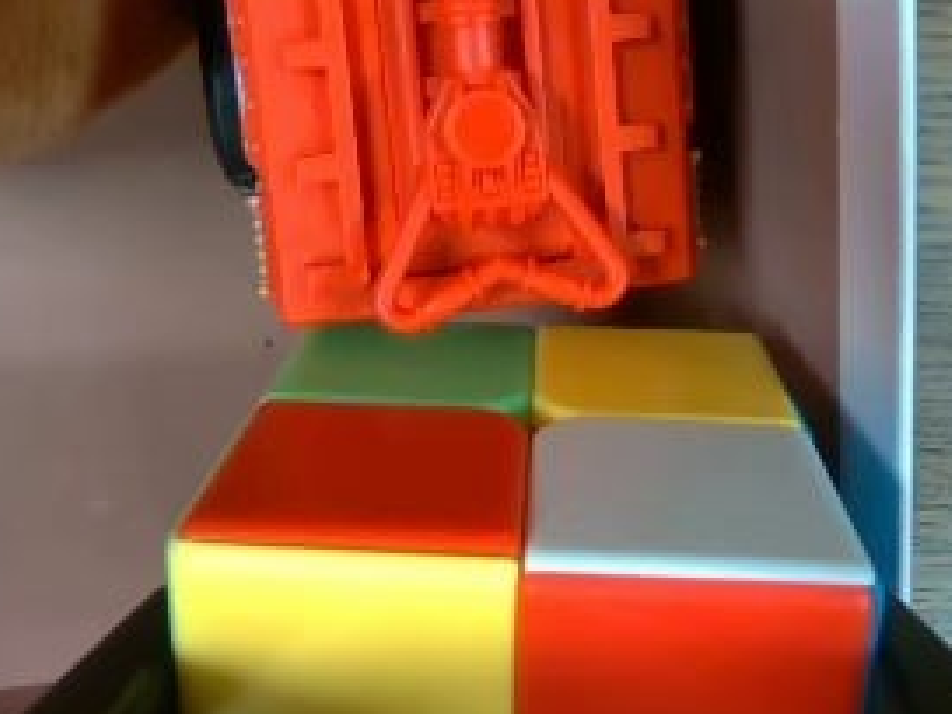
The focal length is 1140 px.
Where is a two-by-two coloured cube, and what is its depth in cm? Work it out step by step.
Location: (344, 547)
Edge pixels: (173, 616), (512, 633)
Apparent span = √((512 - 173)² + (633 - 616)²) = 339 px
Physical span ≈ 2.4 cm
Depth = focal length × physical span / apparent span = 1140 × 2.4 / 339 = 8.1 cm
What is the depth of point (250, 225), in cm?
18.2
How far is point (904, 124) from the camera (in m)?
0.10
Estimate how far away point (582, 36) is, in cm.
11.3
